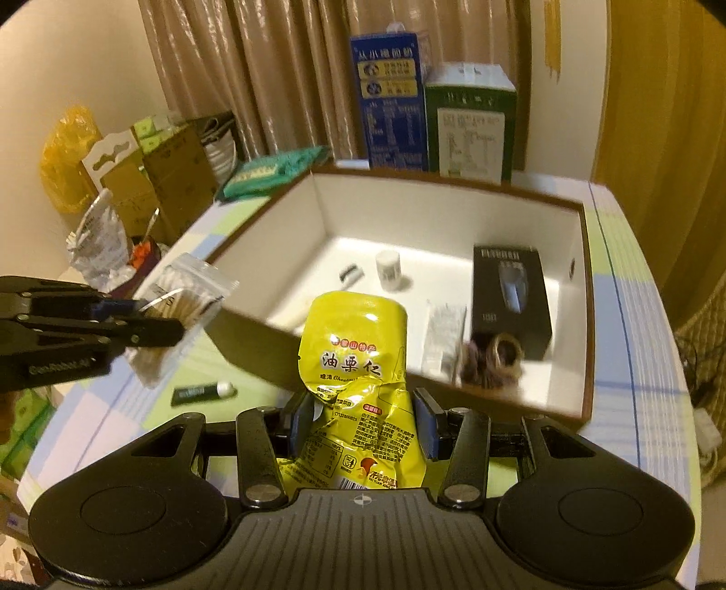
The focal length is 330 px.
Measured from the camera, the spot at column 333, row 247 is 47.8 centimetres away.
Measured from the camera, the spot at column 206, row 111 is 144.8 centimetres away.
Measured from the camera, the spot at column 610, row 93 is 37.9 centimetres away.
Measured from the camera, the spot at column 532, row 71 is 91.6 centimetres away.
